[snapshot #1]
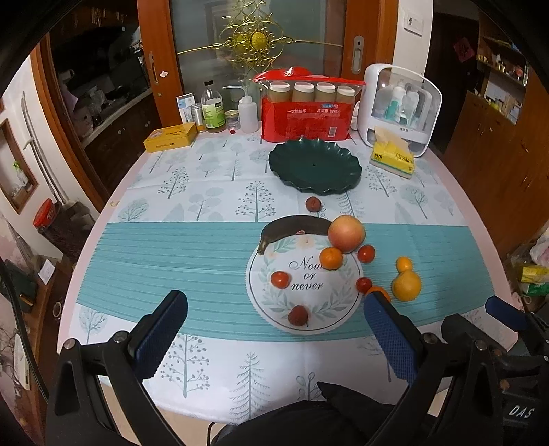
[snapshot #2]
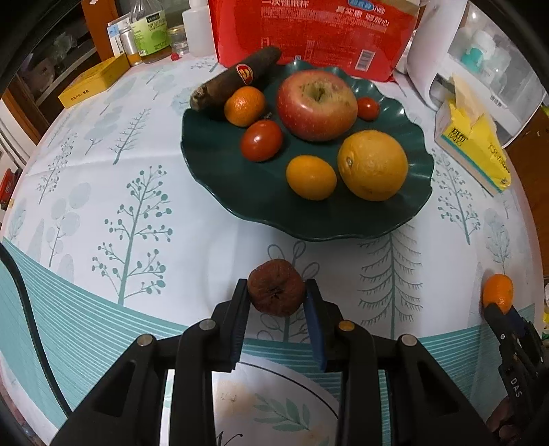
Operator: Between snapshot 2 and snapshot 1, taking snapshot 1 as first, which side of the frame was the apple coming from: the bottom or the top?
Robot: the bottom
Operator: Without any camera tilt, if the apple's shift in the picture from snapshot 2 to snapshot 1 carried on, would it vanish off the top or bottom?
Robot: bottom
